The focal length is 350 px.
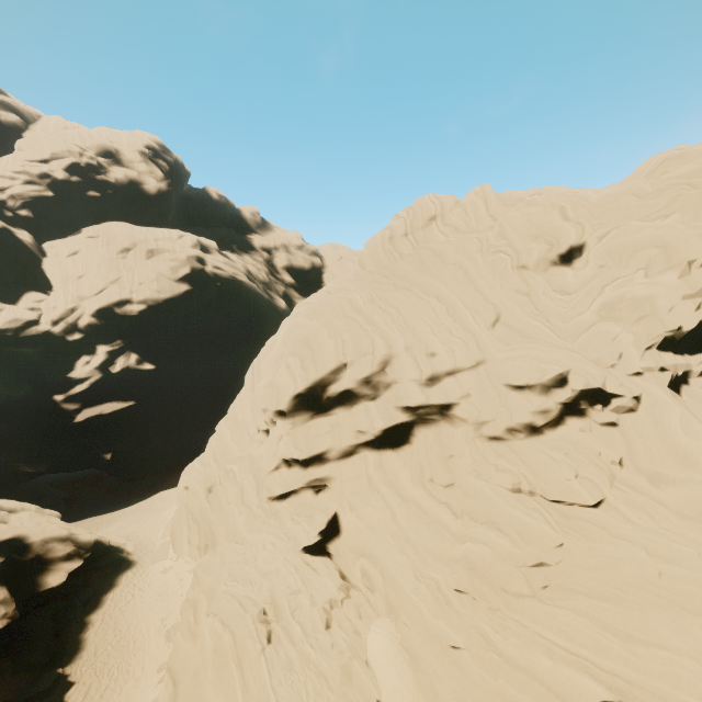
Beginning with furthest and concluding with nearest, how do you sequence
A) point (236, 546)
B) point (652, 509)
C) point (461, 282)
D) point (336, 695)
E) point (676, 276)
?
point (461, 282) → point (236, 546) → point (676, 276) → point (652, 509) → point (336, 695)

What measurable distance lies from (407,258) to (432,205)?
7.34 meters

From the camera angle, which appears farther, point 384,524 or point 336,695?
point 384,524

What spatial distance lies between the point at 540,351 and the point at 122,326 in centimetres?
5642

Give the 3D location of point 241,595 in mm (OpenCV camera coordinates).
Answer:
(-5976, 13363, 19219)

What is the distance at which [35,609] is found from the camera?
2394cm

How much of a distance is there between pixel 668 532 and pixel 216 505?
30360 mm

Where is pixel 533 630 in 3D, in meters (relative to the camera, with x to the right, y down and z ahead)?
(8.00, 12.22, 15.37)

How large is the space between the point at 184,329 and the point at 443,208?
151ft

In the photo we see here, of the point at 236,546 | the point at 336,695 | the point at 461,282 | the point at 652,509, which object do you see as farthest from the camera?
the point at 461,282

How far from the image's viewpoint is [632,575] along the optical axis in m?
15.5

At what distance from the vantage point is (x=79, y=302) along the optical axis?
51594 millimetres

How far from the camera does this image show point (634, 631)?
13797 millimetres

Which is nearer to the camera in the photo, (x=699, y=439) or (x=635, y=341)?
(x=699, y=439)

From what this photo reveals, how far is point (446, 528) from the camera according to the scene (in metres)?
21.1

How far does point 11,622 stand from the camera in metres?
20.6

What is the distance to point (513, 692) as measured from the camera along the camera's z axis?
553 inches

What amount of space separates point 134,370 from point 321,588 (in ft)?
155

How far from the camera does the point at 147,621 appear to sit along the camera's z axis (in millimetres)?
24172

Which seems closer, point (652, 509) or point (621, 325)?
point (652, 509)

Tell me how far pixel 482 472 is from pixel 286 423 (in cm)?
1405

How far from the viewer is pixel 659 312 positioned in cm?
1998

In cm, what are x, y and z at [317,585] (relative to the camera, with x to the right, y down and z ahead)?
(-193, 1349, 2022)
